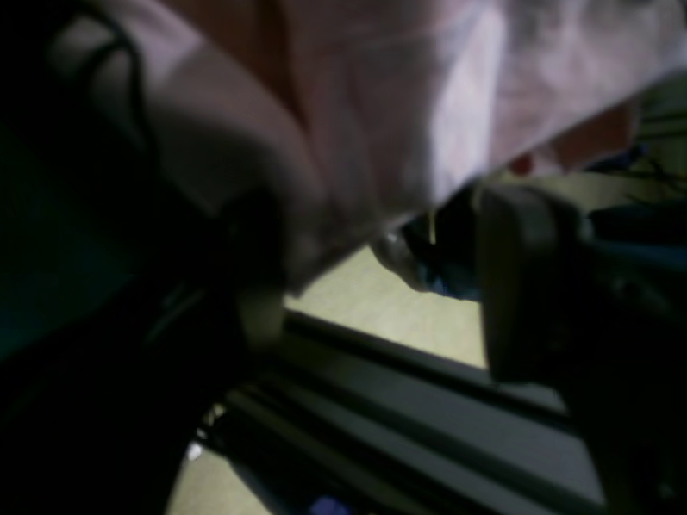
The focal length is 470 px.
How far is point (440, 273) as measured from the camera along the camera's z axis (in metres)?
1.213

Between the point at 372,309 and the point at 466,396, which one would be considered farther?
the point at 372,309

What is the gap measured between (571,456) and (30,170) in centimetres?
17.3

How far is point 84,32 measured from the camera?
92 millimetres

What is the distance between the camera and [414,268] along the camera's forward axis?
1.255 meters

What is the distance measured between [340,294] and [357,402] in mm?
959

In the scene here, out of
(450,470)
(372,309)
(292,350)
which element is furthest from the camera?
(372,309)

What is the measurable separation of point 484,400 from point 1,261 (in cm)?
16.2

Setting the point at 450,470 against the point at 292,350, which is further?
the point at 292,350

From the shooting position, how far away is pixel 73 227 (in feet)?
0.345

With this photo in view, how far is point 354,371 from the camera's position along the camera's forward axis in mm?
231

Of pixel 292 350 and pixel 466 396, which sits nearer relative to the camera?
pixel 466 396

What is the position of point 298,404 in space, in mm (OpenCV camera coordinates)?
(-21, 73, 237)

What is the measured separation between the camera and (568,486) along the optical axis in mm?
146

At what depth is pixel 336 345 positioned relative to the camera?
25.4cm

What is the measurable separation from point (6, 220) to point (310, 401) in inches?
6.33

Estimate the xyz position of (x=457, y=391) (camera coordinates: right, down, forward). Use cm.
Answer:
(4.9, 5.7, 19.5)

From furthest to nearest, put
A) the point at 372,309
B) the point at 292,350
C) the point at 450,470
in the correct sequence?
1. the point at 372,309
2. the point at 292,350
3. the point at 450,470

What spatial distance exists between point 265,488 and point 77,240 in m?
0.217

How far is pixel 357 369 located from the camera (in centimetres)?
23.1

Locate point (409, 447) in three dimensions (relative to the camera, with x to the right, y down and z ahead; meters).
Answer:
(0.027, 0.076, 0.185)

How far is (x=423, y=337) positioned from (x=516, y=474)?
1234mm

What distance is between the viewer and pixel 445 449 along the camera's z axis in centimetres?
17.7
